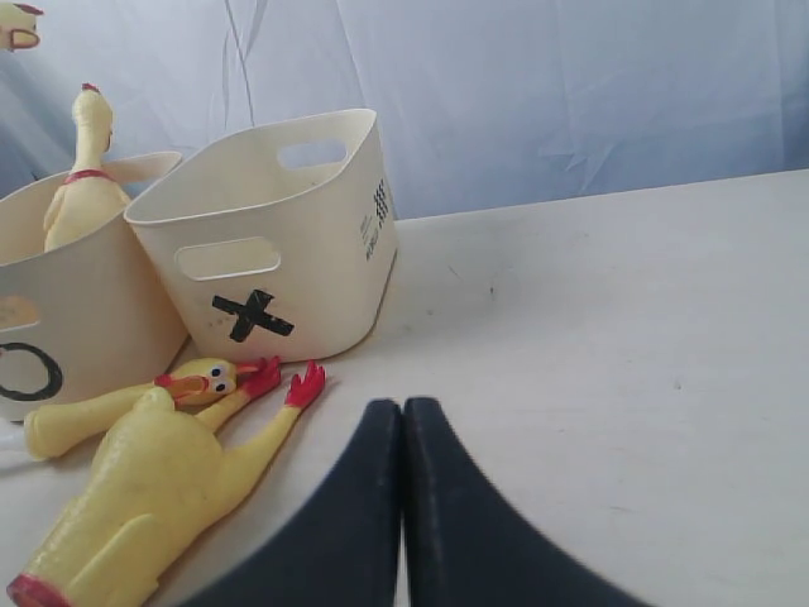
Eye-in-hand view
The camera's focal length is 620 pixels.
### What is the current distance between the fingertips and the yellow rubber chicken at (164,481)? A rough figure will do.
Approx. 263 millimetres

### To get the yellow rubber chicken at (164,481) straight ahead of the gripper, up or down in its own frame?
Down

